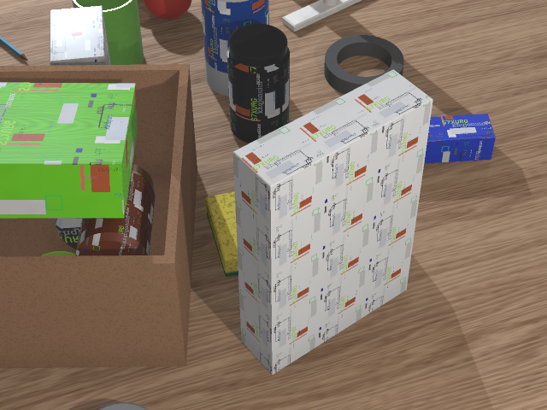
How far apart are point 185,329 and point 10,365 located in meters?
0.190

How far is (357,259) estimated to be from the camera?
1069 millimetres

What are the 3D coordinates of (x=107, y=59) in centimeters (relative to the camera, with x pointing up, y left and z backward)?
(17.8, 20.4, -127.5)

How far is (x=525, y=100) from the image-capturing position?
4.622 ft

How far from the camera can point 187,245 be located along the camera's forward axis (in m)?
1.147

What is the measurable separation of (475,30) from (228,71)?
1.399ft

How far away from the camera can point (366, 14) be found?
5.064 ft

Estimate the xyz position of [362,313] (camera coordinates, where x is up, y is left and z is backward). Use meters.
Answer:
(-0.120, -0.099, -1.150)

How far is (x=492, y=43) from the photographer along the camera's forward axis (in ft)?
4.902

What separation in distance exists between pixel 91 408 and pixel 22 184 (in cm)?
25.2

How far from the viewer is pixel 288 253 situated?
97.9 centimetres

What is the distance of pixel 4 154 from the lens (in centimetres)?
99.5

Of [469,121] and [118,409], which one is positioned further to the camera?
[469,121]

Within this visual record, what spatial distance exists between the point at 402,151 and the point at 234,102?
36.5cm

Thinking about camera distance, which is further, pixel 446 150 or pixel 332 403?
pixel 446 150

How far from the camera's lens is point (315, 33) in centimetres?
151.3

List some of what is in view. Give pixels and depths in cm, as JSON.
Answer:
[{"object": "box", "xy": [328, 217], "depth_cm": 98.6}]

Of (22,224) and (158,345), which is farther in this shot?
(22,224)
